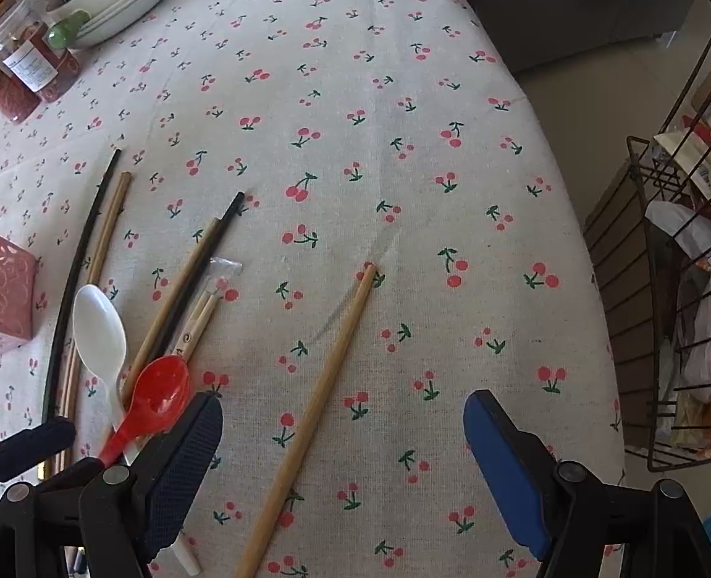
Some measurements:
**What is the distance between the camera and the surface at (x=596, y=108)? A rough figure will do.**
It's 53 centimeters away.

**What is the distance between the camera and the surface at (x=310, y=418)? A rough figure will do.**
It's 15 centimeters away.

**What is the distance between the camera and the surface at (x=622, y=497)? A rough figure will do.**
It's 6 centimeters away.

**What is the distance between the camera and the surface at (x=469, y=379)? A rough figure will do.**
It's 15 centimeters away.

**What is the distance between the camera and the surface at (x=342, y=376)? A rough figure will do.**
It's 16 centimeters away.

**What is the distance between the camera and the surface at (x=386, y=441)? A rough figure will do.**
It's 15 centimeters away.

